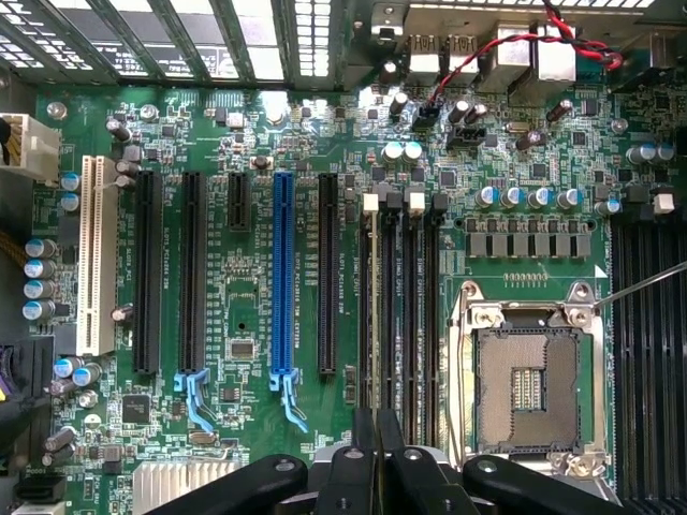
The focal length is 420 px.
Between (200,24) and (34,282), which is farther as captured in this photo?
(34,282)

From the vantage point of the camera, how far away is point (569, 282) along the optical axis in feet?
0.68

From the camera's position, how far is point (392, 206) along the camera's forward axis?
0.609 ft

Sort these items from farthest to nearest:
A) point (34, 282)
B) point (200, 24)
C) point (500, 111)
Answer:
point (500, 111)
point (34, 282)
point (200, 24)

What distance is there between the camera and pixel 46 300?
189 millimetres

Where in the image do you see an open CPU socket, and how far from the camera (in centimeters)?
(531, 376), 20.1 centimeters

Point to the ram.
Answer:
(376, 311)

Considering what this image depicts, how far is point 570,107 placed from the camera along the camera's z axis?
0.651 ft

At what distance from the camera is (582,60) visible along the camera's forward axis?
20.2cm

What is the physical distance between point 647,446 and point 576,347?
59 mm

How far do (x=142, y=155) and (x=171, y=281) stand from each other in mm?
61

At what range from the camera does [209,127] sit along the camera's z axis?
7.86 inches

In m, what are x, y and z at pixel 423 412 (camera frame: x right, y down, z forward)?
(0.038, 0.070, 0.197)

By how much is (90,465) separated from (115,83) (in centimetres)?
17.6

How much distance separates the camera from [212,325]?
0.20 m

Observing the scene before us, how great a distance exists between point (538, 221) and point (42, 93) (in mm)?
243

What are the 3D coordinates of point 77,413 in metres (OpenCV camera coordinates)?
(-0.121, 0.069, 0.190)

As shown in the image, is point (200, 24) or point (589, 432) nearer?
point (200, 24)

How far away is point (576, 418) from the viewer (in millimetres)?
202
